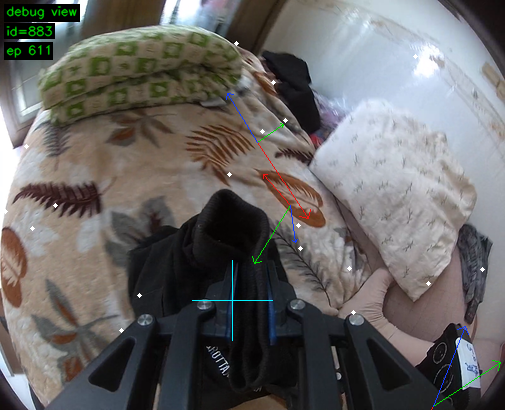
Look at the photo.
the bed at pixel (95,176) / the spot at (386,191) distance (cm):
49
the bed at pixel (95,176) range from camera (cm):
22
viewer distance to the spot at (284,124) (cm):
44
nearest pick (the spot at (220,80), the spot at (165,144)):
spot at (165,144)
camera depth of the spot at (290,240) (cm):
32
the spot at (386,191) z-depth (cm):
28
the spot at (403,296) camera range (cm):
29
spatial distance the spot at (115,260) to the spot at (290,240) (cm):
27
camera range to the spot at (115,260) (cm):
19
